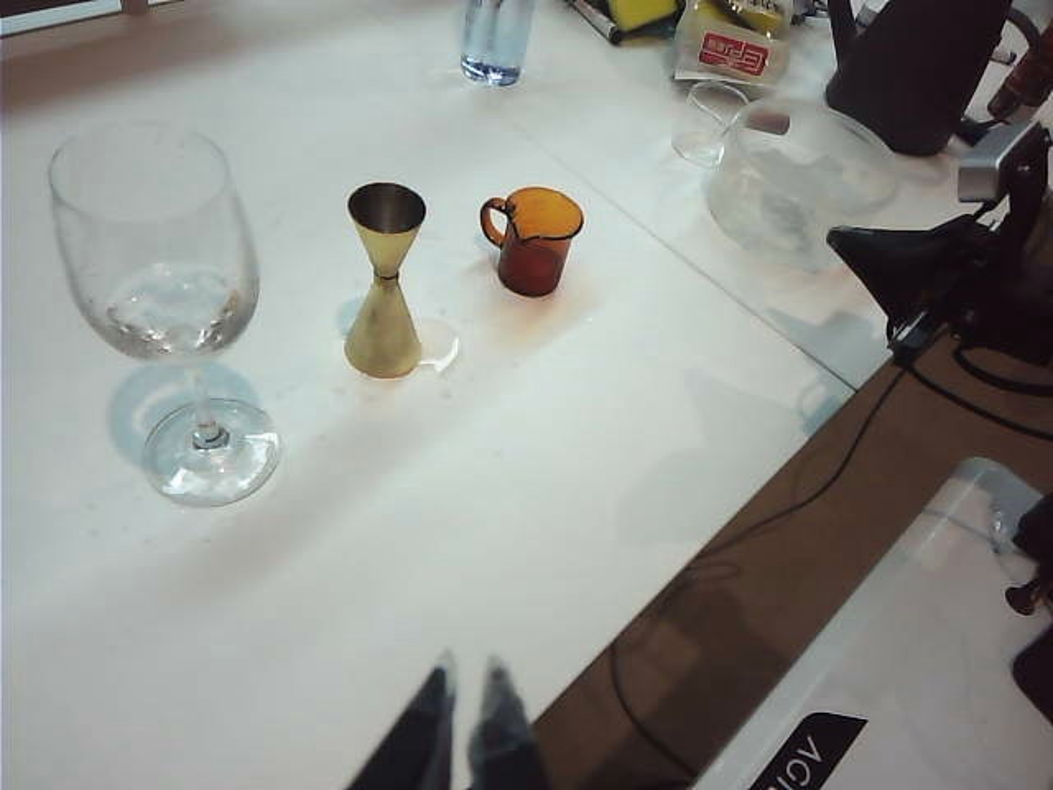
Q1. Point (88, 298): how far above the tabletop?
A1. around 15 centimeters

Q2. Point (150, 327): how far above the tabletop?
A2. around 14 centimeters

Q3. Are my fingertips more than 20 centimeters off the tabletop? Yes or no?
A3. yes

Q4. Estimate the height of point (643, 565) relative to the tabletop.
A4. around 0 centimeters

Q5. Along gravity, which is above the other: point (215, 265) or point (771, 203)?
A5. point (215, 265)

